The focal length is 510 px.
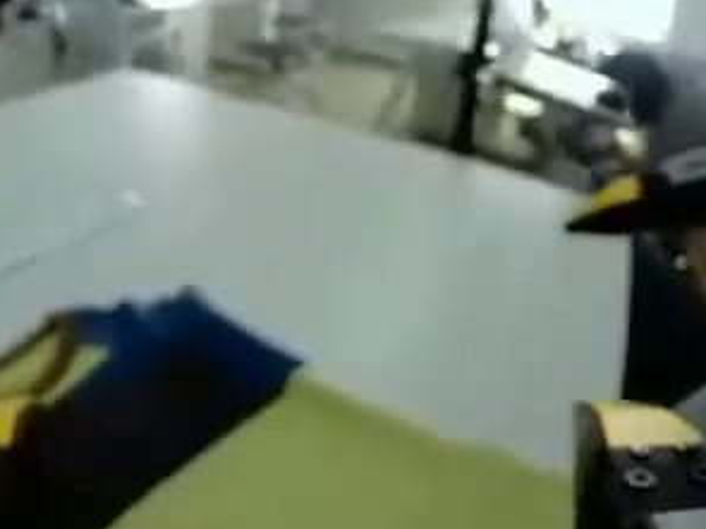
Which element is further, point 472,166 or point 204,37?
point 204,37

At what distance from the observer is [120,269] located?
483 mm

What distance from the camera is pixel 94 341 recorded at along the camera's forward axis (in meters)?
0.39

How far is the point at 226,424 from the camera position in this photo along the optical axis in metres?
0.35

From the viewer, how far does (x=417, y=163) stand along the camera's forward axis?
806 millimetres

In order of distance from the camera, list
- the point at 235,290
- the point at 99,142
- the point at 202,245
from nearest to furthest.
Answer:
1. the point at 235,290
2. the point at 202,245
3. the point at 99,142

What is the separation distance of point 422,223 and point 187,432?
404mm

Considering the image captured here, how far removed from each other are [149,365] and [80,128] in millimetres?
605

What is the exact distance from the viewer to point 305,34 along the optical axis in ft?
11.49

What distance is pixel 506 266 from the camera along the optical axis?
574 millimetres

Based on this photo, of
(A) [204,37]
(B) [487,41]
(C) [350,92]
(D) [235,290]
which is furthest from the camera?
(C) [350,92]

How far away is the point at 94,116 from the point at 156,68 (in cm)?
177.2

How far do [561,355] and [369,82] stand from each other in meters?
4.22

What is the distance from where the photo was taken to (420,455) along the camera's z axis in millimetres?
348

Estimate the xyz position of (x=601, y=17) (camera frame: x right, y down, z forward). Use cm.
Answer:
(223.7, -203.9, 369.1)

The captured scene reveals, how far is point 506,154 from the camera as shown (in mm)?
2371

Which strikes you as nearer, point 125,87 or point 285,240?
point 285,240

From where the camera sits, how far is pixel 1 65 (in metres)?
1.82

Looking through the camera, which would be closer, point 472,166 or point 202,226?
point 202,226

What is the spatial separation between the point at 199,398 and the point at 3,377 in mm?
164

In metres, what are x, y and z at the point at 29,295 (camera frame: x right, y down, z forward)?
(-0.310, 0.040, 0.424)

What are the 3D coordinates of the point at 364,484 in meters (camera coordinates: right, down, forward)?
(0.011, 0.150, 0.323)

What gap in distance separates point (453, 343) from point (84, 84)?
39.90 inches
